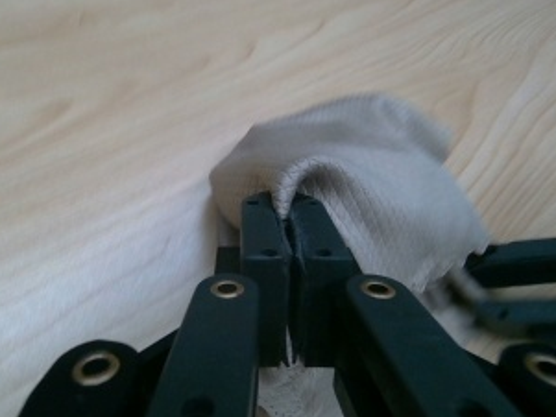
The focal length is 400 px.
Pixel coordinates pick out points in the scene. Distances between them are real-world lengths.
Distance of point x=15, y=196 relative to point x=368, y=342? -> It comes to 15.6 centimeters.
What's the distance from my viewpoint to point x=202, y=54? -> 23.3 centimeters, roughly.
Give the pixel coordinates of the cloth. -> x=374, y=179
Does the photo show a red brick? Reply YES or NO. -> NO
